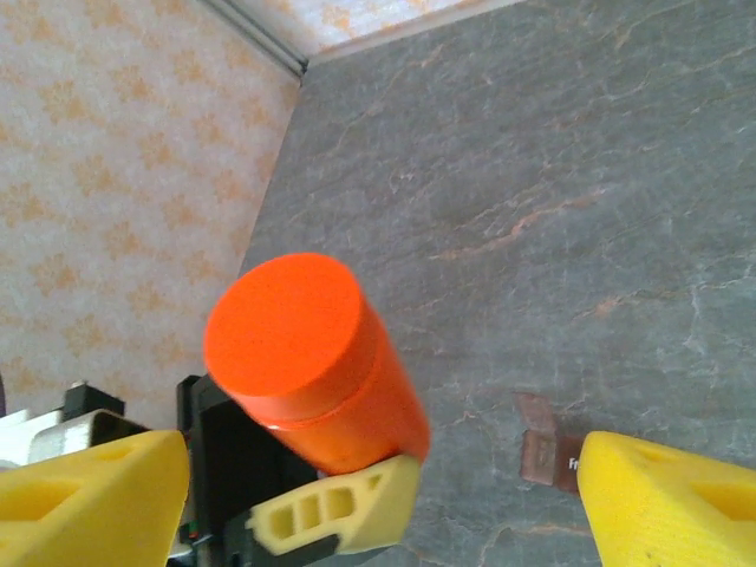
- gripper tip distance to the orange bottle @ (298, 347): 5 centimetres
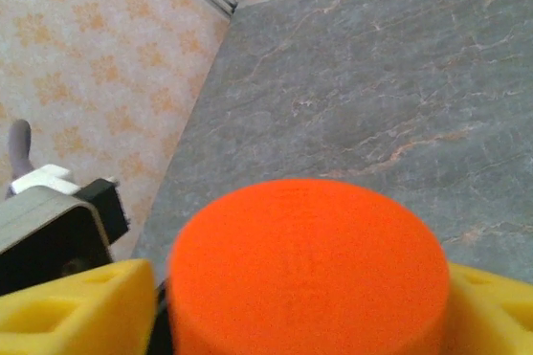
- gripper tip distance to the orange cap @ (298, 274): 3 centimetres
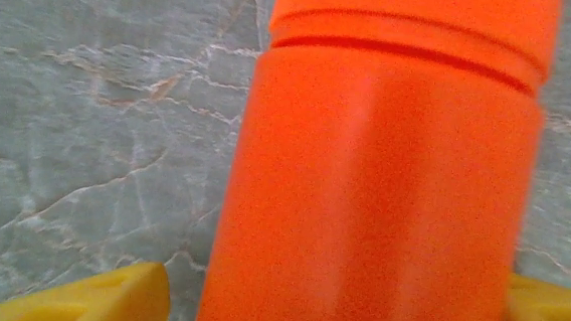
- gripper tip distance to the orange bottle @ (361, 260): 4 centimetres
